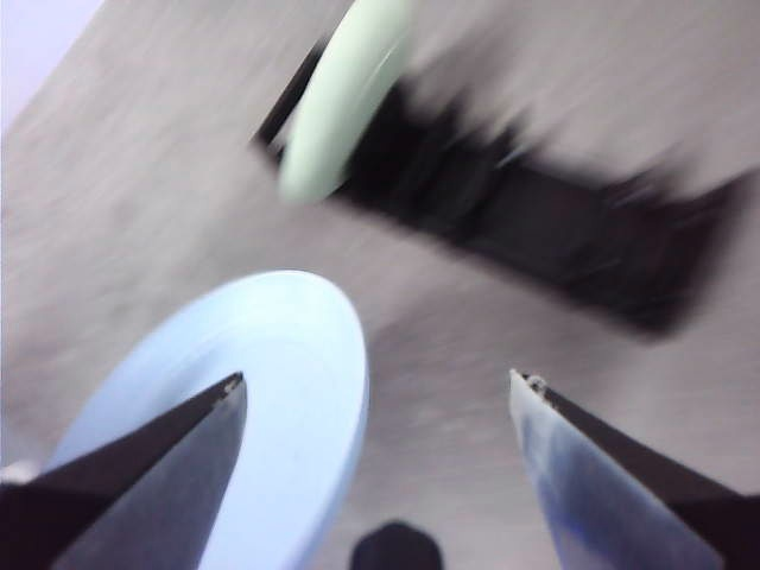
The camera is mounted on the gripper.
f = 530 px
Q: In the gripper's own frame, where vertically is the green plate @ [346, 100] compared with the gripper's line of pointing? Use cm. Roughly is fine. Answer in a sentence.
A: The green plate @ [346, 100] is 5 centimetres up.
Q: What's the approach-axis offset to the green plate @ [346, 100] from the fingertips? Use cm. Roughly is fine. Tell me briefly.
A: The green plate @ [346, 100]: 31 centimetres.
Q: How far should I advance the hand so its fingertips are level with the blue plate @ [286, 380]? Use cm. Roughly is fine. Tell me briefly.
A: About 14 centimetres.
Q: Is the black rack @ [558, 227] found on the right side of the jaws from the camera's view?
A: Yes.
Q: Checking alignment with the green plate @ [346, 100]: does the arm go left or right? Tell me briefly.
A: Left, no doubt.
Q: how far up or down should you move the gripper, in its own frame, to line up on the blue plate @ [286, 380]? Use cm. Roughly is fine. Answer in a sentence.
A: You'd move 9 centimetres down.
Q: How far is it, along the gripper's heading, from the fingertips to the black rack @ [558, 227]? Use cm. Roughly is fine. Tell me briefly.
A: 35 centimetres.
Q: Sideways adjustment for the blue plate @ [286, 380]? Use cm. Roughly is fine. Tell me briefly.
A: 6 centimetres left.
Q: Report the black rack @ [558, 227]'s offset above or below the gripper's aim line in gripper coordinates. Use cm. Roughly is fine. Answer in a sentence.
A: Move the gripper 5 centimetres down.
